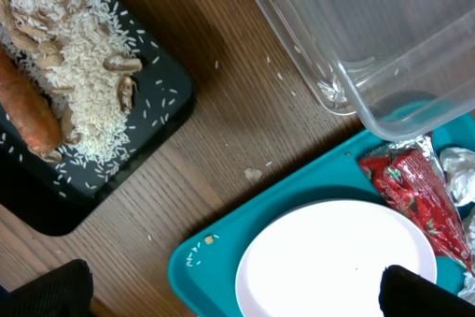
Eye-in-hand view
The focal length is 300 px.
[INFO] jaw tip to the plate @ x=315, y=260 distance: 22.1 cm.
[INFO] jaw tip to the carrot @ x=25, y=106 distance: 21.8 cm.
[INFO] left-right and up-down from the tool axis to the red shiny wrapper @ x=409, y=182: Right 13.6 cm and down 4.2 cm.
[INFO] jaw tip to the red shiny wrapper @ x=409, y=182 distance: 19.8 cm.
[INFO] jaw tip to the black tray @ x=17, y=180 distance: 26.0 cm.
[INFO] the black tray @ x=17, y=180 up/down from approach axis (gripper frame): Down 5.5 cm.
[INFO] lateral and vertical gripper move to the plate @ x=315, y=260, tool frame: Right 7.7 cm and down 13.8 cm.
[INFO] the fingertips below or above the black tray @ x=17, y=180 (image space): Below.
